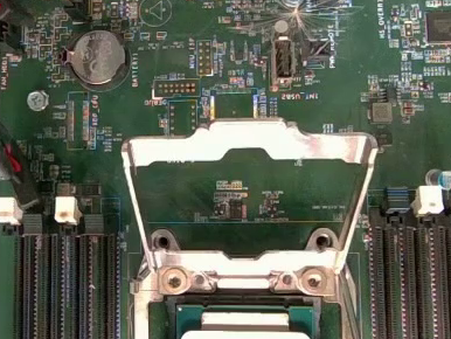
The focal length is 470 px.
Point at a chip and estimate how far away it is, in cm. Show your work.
Position in the image: (441, 23)
Endpoints: (442, 10), (444, 42)
Apparent size = sqrt((444 - 442)^2 + (42 - 10)^2) = 32 px
Real size: about 1.1 cm
Depth = focal length * real size / apparent size = 470 * 1.1 / 32 = 16.2 cm
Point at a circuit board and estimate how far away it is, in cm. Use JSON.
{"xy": [400, 60], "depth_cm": 16.2}
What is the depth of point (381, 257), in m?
0.155
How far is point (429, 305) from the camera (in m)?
0.152
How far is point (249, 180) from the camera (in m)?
0.164
